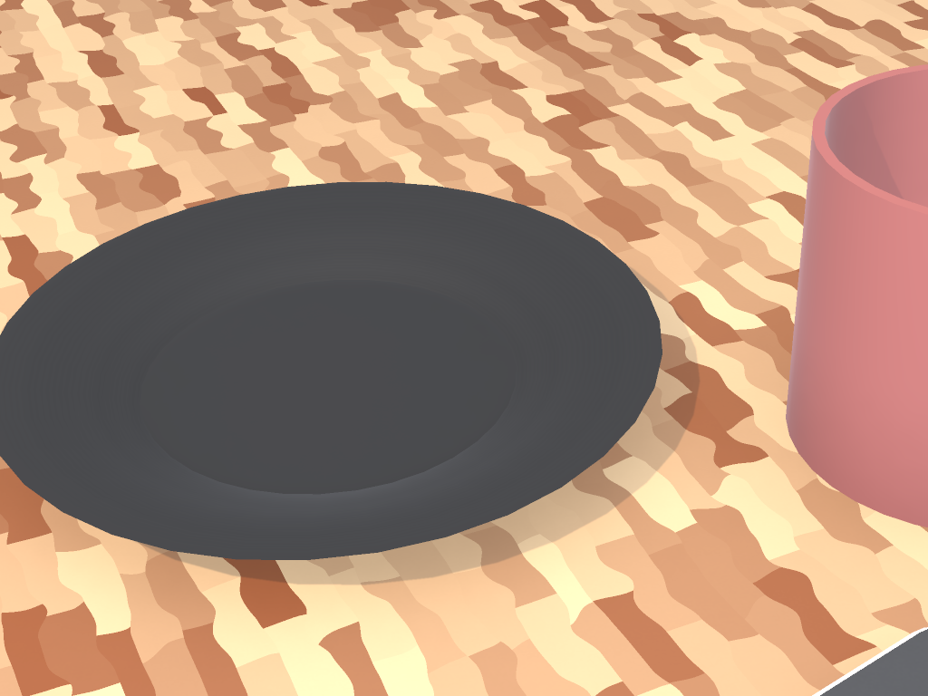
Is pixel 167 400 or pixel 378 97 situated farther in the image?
pixel 378 97

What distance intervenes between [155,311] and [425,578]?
0.458 ft

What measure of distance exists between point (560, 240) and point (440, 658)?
0.164 metres

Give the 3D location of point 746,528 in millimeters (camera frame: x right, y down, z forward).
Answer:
(70, 45, 385)

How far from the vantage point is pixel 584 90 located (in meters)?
0.605

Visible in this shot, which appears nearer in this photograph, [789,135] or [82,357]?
[82,357]

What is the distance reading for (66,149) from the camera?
57.8 centimetres

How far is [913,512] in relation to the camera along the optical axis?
383mm

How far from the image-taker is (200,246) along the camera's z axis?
48.8cm

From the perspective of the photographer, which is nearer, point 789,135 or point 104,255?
point 104,255

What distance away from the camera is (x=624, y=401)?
0.404 m

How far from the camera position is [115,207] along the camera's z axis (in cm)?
53.9

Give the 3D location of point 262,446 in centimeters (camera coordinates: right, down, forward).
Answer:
(-5.3, 2.6, 41.5)

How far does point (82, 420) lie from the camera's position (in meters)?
0.416

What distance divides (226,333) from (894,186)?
195mm

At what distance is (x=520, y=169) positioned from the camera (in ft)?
1.807

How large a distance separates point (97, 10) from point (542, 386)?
0.364 metres

